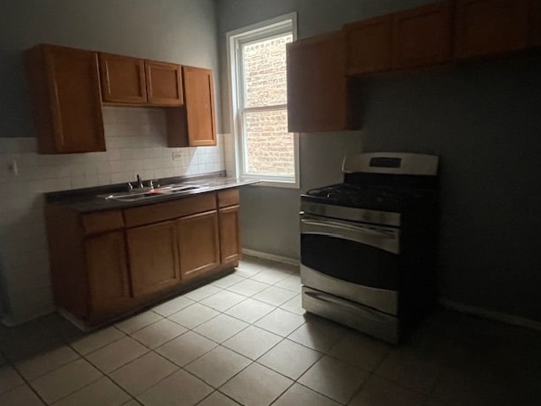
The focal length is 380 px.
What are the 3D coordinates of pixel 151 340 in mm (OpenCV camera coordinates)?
(-793, 918, 2528)

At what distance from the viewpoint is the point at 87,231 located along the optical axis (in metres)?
2.57

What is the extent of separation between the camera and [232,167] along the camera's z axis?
13.8 feet

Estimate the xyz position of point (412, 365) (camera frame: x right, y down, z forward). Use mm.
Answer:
(808, 924, 2134)

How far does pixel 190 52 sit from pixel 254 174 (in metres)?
1.41

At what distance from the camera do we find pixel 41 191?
9.34ft

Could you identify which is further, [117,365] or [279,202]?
[279,202]

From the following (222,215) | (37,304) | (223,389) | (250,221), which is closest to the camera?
(223,389)

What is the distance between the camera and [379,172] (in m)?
2.95

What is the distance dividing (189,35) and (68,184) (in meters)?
1.93

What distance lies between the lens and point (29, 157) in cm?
278

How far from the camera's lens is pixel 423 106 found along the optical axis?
2.75 metres

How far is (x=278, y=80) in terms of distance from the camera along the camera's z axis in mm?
3752

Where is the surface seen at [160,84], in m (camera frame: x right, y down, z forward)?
(-0.95, -1.03, 3.27)

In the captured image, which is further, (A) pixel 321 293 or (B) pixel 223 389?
(A) pixel 321 293

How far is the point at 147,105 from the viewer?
10.7ft

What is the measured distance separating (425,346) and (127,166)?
2.77 metres

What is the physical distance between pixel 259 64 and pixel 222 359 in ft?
9.46

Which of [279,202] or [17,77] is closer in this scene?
[17,77]

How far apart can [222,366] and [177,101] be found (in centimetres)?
229

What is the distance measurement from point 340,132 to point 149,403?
2432 millimetres

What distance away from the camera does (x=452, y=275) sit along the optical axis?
2772 millimetres

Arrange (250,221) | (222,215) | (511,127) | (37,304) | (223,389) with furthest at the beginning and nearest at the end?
(250,221)
(222,215)
(37,304)
(511,127)
(223,389)
